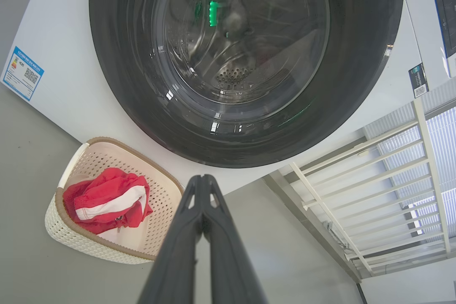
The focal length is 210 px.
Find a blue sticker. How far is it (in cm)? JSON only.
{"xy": [23, 75], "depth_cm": 43.2}
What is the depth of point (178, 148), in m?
0.493
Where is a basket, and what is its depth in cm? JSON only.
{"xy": [150, 233], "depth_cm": 58.4}
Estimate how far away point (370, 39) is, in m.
0.312
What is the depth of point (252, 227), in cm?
115.9
